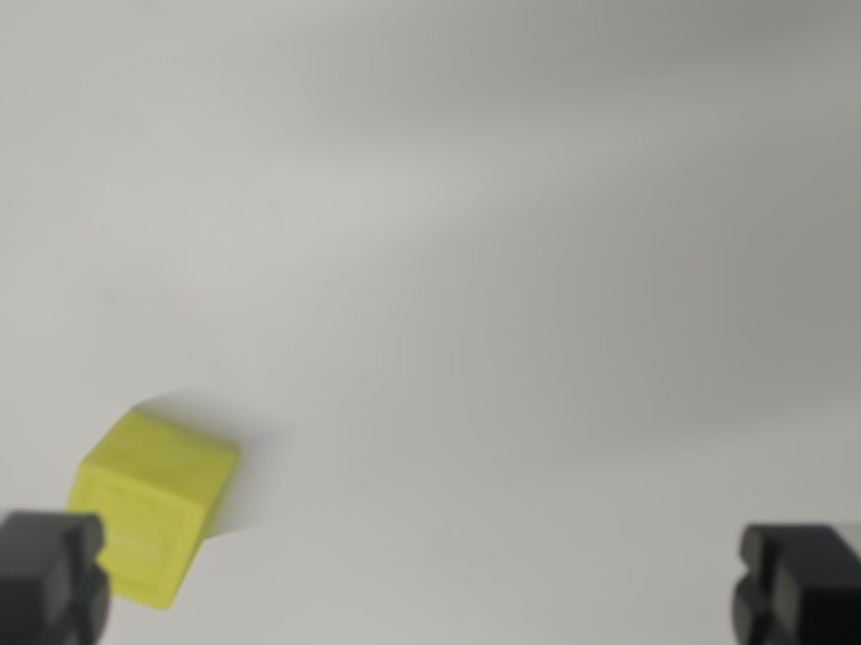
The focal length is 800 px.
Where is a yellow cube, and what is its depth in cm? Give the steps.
Position in the image: (153, 478)
Endpoints: (76, 478), (207, 532)
Size in pixels = √((207 − 76)² + (532 − 478)²) = 142 px
Physical size ≈ 5.8 cm
Distance from the camera = focal length × physical size ÷ size in pixels = 800 × 5.8 ÷ 142 = 32.7 cm
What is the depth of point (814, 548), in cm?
9.8
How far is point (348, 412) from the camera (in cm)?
37.6
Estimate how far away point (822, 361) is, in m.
0.362
